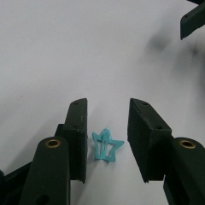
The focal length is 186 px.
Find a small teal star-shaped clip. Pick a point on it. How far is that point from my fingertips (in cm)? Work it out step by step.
Where the fingertips would meet: pixel (109, 113), depth ≈ 11.2 cm
Small teal star-shaped clip: pixel (106, 146), depth ≈ 14.0 cm
Ahead = object depth - fingertip depth = 14.0 - 11.2 = 2.8 cm
Right of the fingertips ≈ 0.1 cm
Down from the fingertips ≈ 2.7 cm
Total distance = √(ahead² + right² + down²) = √(2.8² + 0.1² + 2.7²) = 3.9 cm
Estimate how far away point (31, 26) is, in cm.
21.8
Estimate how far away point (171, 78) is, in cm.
21.2
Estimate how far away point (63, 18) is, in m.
0.245
